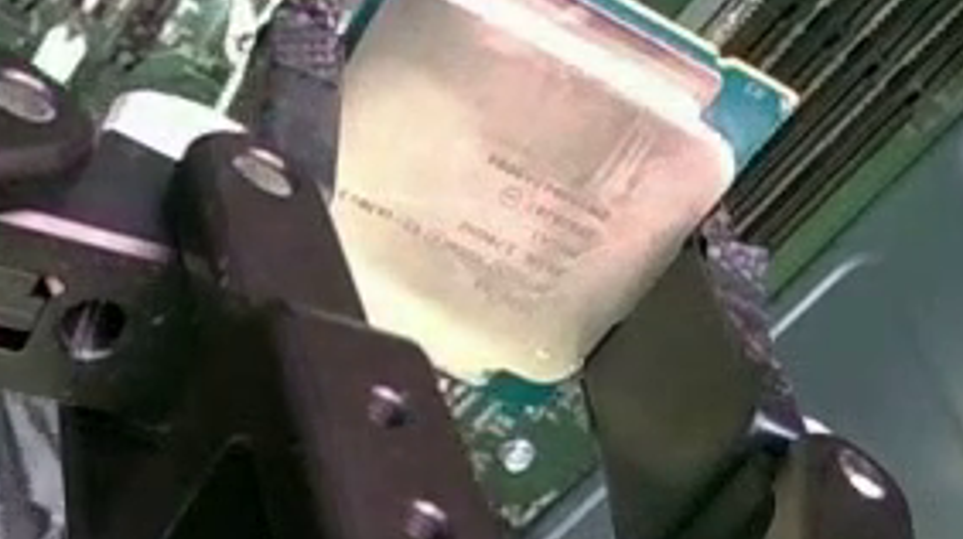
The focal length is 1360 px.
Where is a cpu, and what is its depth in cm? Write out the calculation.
Position in the image: (548, 124)
Edge pixels: (340, 70), (669, 259)
Apparent span = √((669 - 340)² + (259 - 70)²) = 379 px
Real span ≈ 4.2 cm
Depth = focal length × real span / apparent span = 1360 × 4.2 / 379 = 15.1 cm
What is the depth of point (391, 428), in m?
0.085
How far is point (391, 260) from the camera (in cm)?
15.1
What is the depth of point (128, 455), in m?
0.107
